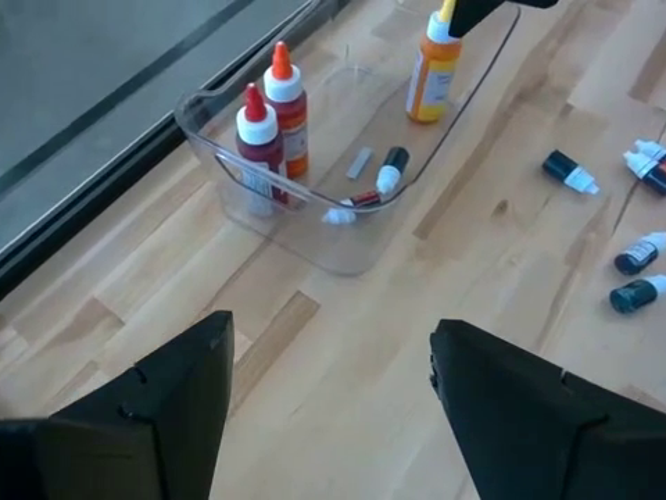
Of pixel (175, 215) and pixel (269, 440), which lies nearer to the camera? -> pixel (269, 440)
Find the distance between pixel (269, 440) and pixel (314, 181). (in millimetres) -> 218
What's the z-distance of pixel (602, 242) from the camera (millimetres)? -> 381
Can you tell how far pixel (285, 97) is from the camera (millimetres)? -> 326
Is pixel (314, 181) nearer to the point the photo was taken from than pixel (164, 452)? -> no
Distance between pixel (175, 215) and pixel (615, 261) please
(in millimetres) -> 362
